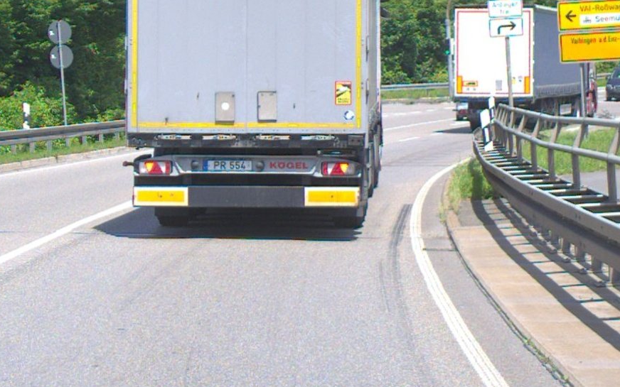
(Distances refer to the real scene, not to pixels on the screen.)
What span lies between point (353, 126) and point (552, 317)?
8.96 meters

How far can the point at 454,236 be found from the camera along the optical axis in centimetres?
2660

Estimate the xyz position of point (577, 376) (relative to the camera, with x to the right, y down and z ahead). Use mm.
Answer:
(1446, 986, 13337)

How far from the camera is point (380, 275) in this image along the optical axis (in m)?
20.6

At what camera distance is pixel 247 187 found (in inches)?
1006

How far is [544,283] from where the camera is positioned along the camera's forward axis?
61.6 ft

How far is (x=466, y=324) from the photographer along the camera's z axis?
16.3 m

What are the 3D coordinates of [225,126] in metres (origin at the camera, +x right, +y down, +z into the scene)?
(-0.86, -0.68, 24.96)

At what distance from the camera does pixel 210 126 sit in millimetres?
24973

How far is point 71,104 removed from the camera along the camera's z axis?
6508 cm

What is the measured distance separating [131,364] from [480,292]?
5685 mm

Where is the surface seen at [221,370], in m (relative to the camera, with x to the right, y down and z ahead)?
(-0.49, 0.97, 13.53)

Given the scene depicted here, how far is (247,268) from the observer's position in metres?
21.2

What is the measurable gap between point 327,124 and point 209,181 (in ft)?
4.52

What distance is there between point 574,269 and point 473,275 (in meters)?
0.90

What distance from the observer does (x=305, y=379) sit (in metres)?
13.2

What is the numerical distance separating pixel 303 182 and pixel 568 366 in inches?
506
